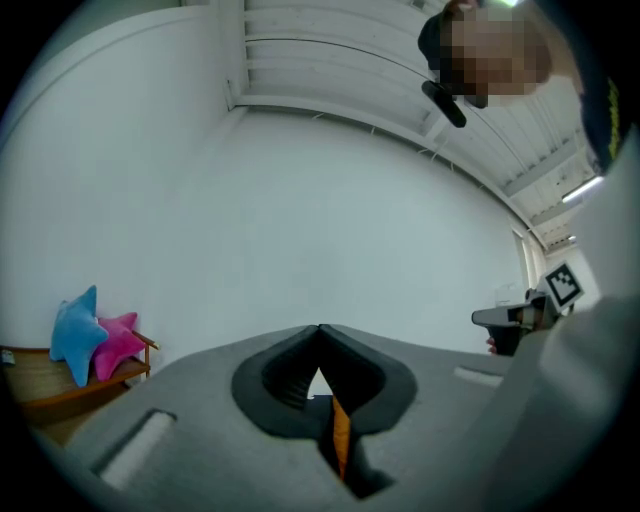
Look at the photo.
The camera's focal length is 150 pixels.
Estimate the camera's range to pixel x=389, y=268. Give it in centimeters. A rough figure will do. roughly 85 cm
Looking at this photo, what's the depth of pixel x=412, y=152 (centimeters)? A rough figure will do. roughly 128 cm
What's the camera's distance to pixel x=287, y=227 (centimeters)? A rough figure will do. roughly 82 cm
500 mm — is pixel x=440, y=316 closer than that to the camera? no
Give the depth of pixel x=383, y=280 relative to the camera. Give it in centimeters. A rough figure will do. roughly 82 cm
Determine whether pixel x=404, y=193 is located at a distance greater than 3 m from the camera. no
